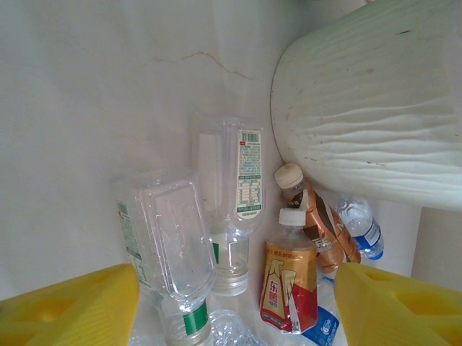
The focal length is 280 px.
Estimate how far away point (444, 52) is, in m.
0.20
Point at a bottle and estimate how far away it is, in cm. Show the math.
Location: (289, 298)
Edge pixels: (288, 208), (288, 332)
Size in the image = 332 - 208 = 124 px
True size ≈ 13.3 cm
Depth = focal length × true size / size in the image = 280 × 13.3 / 124 = 30.0 cm
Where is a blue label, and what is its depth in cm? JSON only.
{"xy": [321, 334], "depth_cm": 33.7}
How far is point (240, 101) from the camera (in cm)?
31.5
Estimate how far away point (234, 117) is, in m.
0.31
